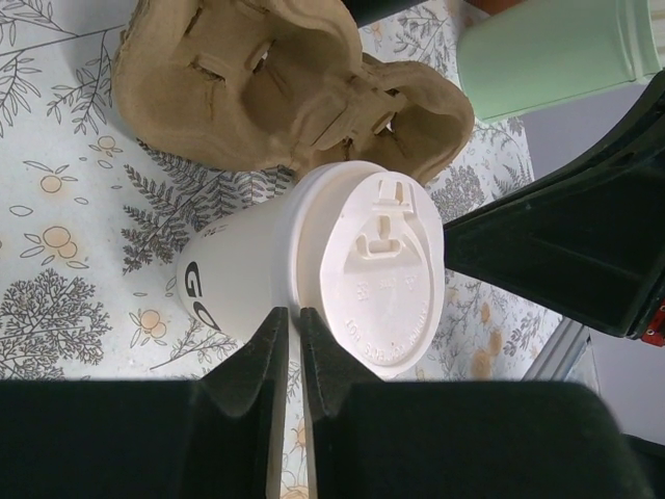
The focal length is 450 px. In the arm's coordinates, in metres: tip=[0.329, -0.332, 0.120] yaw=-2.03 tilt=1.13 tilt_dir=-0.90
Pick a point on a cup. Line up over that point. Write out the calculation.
Cup: pixel (334, 248)
Spot straight below the gripper: (153, 303)
Error right in the image ~ 0.009 m
Error up in the image ~ 0.021 m
Image right, in the arm's axes = (cos(yaw), sin(yaw)) = (cos(-2.03), sin(-2.03)) = (-0.443, -0.896)
Image up, in the arm's axes = (-sin(yaw), cos(yaw)) = (0.896, -0.443)
Move = error right * image right + error up * image up = 0.009 * (-0.443, -0.896) + 0.021 * (0.896, -0.443) = (0.015, -0.017) m
Target = tip + move = (0.329, -0.332) + (0.015, -0.017) = (0.344, -0.349) m
Length of the move = sqrt(0.015**2 + (-0.017)**2) = 0.023 m
Lined up before moving (within 0.02 m)? 0.023 >= 0.02, so no
